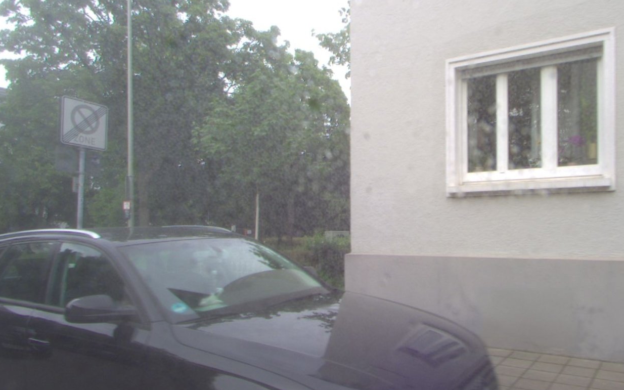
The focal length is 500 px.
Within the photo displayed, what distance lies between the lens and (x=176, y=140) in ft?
80.2

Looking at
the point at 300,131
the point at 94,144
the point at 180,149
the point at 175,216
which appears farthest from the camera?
the point at 175,216

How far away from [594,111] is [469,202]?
1.68 meters

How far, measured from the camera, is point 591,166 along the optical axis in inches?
215

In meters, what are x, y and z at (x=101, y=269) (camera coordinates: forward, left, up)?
(3.54, 1.41, -0.49)

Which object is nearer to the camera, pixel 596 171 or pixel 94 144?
pixel 596 171

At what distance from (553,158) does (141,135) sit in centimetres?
2255

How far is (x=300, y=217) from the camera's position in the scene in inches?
1707

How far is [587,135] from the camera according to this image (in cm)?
553

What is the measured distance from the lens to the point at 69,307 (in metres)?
3.42

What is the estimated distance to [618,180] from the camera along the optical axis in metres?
4.79

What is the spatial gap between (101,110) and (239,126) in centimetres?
799

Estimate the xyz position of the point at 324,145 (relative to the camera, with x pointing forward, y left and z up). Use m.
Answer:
(33.21, -0.92, 3.08)

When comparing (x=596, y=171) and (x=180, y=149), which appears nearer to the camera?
(x=596, y=171)

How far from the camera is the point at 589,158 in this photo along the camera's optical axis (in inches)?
207

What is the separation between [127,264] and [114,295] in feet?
2.90

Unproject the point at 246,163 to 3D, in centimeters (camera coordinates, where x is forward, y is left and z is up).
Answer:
(1526, 190, 88)

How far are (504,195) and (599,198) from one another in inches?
39.0

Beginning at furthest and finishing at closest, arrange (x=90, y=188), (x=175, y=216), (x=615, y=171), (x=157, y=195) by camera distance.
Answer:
(x=90, y=188)
(x=175, y=216)
(x=157, y=195)
(x=615, y=171)

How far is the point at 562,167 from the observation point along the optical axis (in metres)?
5.56

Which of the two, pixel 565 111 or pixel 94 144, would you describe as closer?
pixel 565 111

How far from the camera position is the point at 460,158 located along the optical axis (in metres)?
6.01

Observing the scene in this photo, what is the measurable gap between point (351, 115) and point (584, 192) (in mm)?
3120
